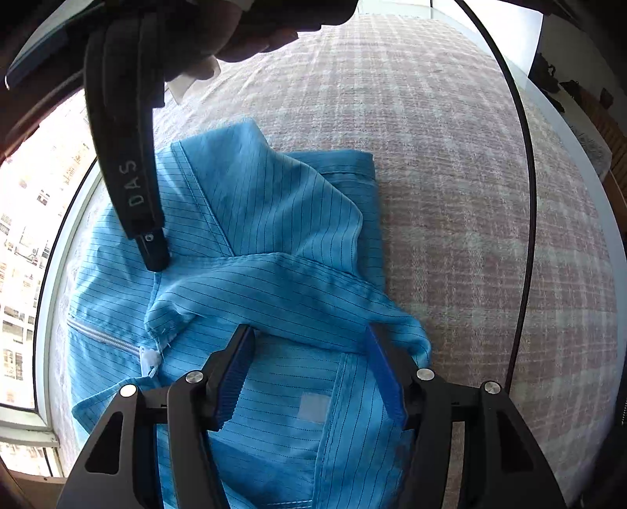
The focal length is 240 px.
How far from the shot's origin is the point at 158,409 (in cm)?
6.1

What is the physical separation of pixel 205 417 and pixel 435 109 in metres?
0.34

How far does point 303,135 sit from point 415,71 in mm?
241

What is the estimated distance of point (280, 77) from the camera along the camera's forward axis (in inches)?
11.95

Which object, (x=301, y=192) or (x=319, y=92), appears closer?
(x=301, y=192)

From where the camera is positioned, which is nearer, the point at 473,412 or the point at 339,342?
the point at 473,412

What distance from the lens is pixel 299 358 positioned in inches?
4.51

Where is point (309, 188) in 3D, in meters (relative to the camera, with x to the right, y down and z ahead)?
(-0.001, -0.044, 0.136)

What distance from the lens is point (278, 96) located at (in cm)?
27.5

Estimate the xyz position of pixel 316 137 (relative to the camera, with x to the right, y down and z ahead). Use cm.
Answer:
(0.5, -13.1, 22.3)

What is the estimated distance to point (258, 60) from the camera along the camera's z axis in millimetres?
368

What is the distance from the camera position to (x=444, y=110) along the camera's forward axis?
215mm

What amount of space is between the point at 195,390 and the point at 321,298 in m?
0.07

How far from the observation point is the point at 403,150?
19.7cm

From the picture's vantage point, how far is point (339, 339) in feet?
0.38

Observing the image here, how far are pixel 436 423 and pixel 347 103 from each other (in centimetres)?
30.6

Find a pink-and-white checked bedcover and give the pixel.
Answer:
[470,196]
